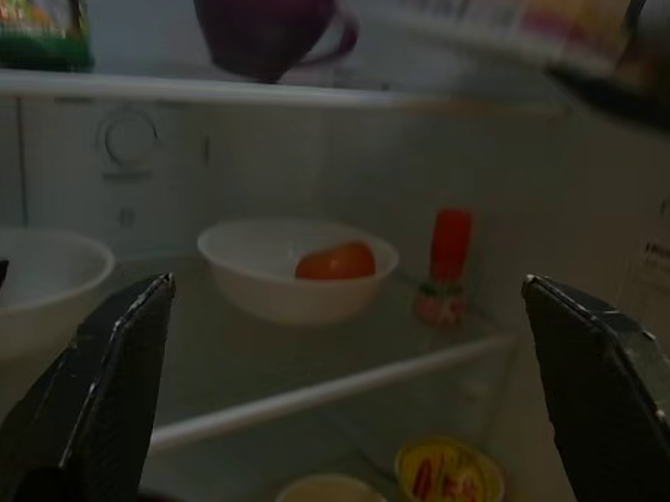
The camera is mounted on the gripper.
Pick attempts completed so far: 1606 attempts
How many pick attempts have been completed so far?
1606 attempts

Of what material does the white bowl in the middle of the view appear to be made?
Apparently plastic

For the surface at x=571, y=476 and the small red bottle at x=446, y=268, which is farther from the camera? Reply in plain English.
The small red bottle at x=446, y=268 is further away.

What's the depth to the surface at x=437, y=288? Report lengths in inches. Reply in plain English.
Approximately 17.9 inches.

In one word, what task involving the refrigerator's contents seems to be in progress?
Retrieving

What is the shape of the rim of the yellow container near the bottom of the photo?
Round

